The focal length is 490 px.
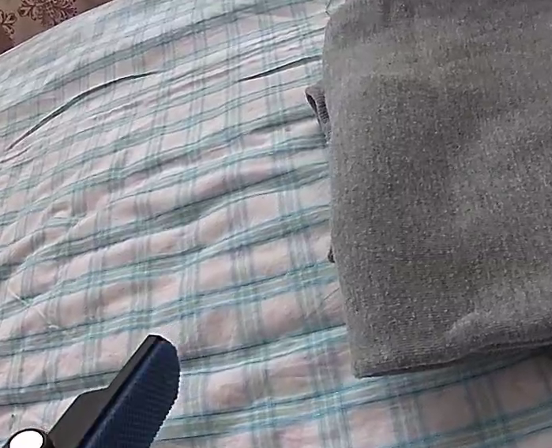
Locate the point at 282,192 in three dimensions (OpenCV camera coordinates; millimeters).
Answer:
(4, -18, 286)

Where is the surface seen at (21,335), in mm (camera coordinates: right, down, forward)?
(-171, 73, 285)

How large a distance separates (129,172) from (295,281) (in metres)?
0.174

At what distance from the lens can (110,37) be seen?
491mm

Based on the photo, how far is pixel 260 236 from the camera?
0.272 meters

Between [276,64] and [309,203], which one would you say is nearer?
[309,203]

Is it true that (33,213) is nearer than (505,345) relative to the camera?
No

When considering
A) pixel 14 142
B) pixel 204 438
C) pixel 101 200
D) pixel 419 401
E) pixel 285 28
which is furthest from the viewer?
pixel 14 142

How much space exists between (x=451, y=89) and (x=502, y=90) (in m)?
0.027

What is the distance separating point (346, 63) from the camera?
25.6 cm

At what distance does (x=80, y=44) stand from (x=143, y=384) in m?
0.516

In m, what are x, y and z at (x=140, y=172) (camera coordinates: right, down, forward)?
(-0.101, -0.037, 0.351)

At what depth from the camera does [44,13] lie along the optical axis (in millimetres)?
736

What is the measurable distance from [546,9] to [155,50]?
355 millimetres

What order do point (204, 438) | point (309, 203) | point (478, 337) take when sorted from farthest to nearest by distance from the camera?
point (309, 203) > point (204, 438) > point (478, 337)

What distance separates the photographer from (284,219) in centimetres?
27.4

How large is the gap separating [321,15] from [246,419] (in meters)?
0.344

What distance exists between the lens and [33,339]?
0.280 meters

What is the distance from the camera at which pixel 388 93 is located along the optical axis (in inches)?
8.95

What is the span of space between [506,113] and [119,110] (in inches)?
13.00

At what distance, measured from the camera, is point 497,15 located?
0.808 ft

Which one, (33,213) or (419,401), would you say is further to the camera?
(33,213)

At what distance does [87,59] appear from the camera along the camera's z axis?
1.542 feet
